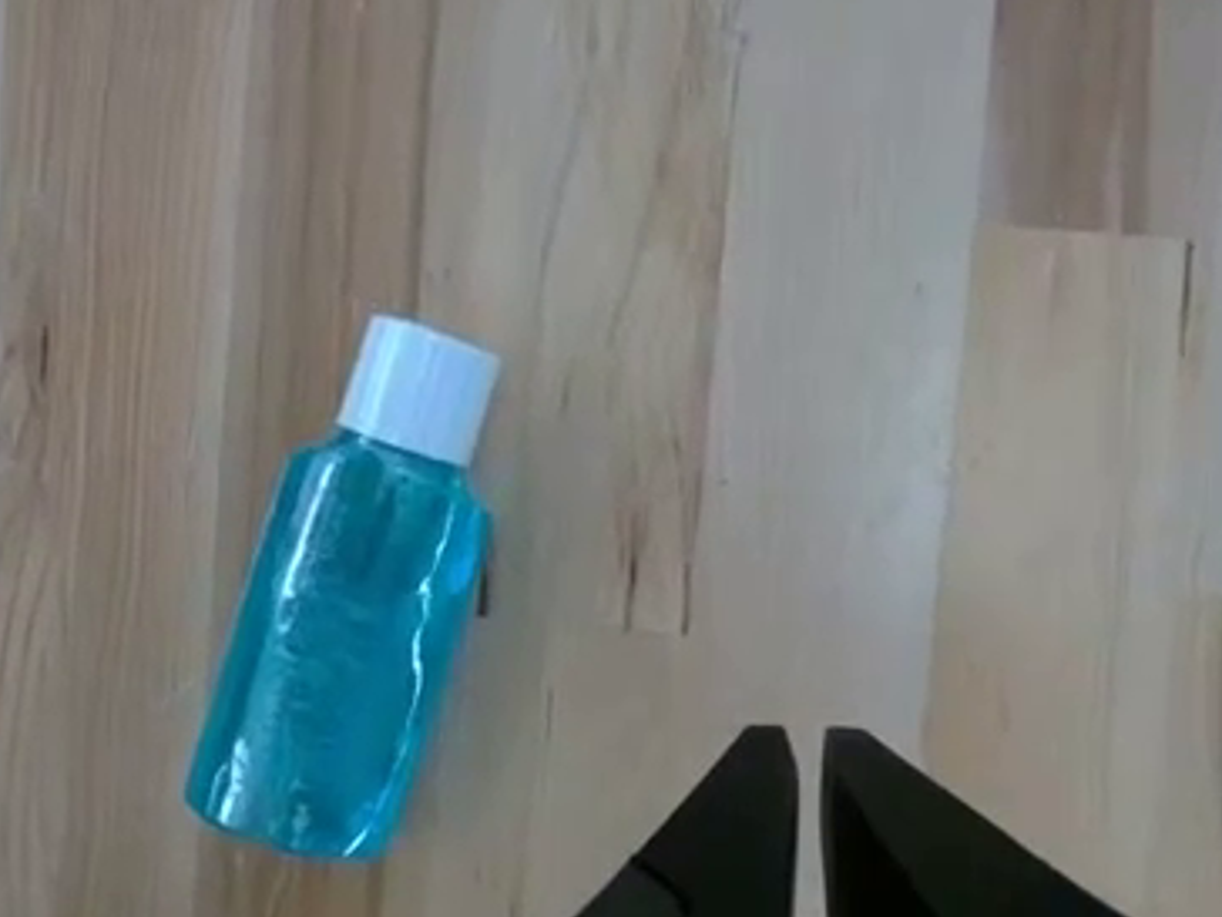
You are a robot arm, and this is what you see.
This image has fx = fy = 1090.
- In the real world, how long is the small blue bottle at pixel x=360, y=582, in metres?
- 0.090 m
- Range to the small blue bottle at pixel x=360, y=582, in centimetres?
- 17.9 cm
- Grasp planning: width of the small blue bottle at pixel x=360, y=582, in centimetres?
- 3.5 cm
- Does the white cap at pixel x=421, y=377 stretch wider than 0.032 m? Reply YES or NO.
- NO
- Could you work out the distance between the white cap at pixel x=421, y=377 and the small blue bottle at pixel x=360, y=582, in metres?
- 0.035 m
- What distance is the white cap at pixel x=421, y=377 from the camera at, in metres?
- 0.175 m
